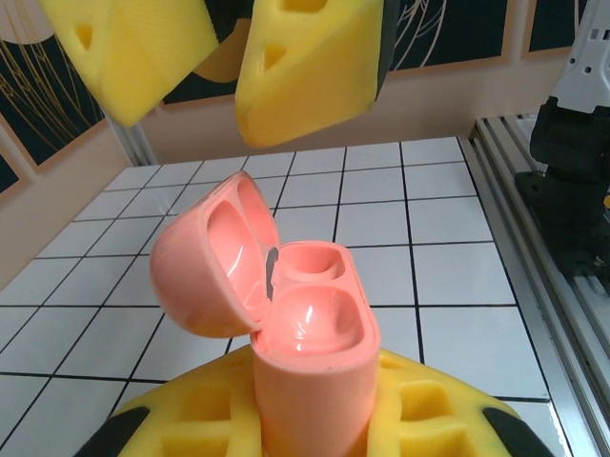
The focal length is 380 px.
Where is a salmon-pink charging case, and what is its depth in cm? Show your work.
Pixel: (225, 278)
Edges: (199, 203), (365, 429)
Size in pixels = √((365 - 199)² + (429 - 203)²) = 280 px
Physical size ≈ 4.7 cm
Depth = focal length · physical size / size in pixels = 380 · 4.7 / 280 = 6.4 cm
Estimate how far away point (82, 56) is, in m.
0.084
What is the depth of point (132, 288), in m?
0.513
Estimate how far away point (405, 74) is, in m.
0.688
